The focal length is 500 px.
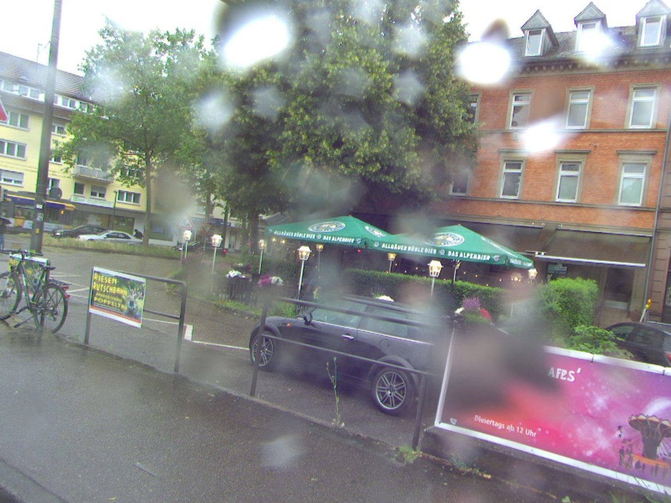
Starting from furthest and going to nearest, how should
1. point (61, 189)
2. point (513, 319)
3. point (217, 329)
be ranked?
1. point (61, 189)
2. point (513, 319)
3. point (217, 329)

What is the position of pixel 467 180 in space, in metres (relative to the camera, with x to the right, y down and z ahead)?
(7.23, -3.76, 26.86)

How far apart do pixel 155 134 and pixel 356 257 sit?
1795cm

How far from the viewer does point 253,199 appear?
22.2 meters

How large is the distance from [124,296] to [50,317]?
163cm

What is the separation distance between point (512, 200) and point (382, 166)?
846 cm

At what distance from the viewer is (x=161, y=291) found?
773 inches

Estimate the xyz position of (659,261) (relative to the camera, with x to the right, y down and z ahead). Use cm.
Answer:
(1427, 40, 2072)

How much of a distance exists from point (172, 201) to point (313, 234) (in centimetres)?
4952

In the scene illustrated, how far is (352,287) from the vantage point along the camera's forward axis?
1877 centimetres

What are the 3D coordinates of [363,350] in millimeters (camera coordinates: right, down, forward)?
(391, 1301, 6699)

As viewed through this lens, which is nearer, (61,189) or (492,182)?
(492,182)

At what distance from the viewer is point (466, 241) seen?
13727 mm

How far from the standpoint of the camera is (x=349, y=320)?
867cm

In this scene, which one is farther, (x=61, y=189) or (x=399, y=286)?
(x=61, y=189)

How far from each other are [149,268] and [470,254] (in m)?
20.1

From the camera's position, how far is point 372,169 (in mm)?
18618

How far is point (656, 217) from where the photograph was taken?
20.9 meters

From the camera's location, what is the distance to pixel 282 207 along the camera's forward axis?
86.7ft

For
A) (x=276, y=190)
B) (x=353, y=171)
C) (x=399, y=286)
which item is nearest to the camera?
(x=353, y=171)

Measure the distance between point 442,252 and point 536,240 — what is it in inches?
431

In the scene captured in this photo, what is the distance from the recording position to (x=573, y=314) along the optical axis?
53.4 feet
